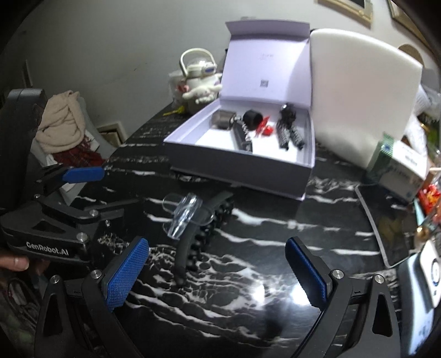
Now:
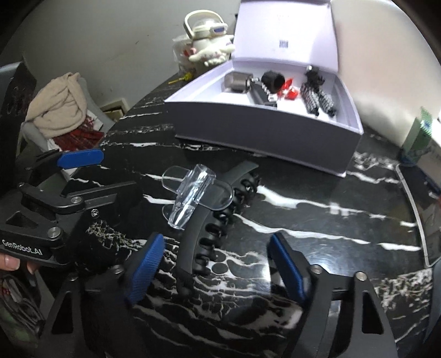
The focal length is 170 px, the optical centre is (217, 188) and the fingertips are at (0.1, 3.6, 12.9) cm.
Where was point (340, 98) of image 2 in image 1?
[308, 132]
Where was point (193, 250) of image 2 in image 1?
[186, 253]
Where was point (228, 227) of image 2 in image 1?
[211, 238]
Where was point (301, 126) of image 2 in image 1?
[266, 165]
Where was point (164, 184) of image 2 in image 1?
[164, 207]
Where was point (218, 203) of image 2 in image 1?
[204, 221]
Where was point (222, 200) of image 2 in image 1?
[206, 219]
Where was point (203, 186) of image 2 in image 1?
[193, 208]
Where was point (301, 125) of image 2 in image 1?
[265, 164]
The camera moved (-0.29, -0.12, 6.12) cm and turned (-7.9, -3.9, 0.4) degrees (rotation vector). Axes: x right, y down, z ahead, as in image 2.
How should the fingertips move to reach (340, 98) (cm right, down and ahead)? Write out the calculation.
Same point in image 1: (308, 132)
Lens distortion: too large to triangulate
Depth ≈ 18.3 cm
Right of the camera ≈ 19.0 cm
Down from the camera ≈ -13.9 cm
Offset = (right, down, depth) − fingertips = (19.0, -13.9, 18.3) − (0.1, 3.6, 12.9) = (18.9, -17.5, 5.4) cm
Between the fingers? no
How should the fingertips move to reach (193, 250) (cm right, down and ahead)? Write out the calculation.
Same point in image 1: (186, 253)
Lens distortion: too large to triangulate
Depth ≈ 11.7 cm
Right of the camera ≈ -1.7 cm
Down from the camera ≈ 4.5 cm
Offset = (right, down, depth) − fingertips = (-1.7, 4.5, 11.7) − (0.1, 3.6, 12.9) = (-1.8, 0.9, -1.2) cm
Between the fingers? yes
